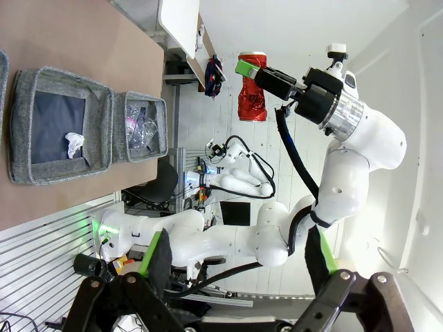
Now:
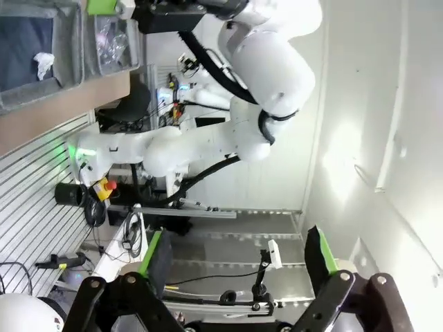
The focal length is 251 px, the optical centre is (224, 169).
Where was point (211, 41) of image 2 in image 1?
[239, 126]
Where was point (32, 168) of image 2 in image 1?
[55, 235]
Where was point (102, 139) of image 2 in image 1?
[125, 219]
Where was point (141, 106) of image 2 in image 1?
[167, 190]
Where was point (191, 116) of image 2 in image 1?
[216, 200]
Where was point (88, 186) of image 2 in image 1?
[107, 261]
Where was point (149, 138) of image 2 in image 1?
[171, 225]
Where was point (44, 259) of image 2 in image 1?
[55, 320]
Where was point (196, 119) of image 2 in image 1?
[221, 203]
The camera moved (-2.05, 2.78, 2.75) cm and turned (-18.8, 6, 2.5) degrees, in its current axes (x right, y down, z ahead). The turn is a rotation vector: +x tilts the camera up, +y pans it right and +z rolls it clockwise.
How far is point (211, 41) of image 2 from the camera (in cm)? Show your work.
Match in image 1: (239, 126)
Lens distortion: too large to triangulate
Depth ≈ 329.2 cm
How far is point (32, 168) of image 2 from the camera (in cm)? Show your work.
Match in image 1: (55, 235)
Lens distortion: too large to triangulate
Depth ≈ 59.6 cm
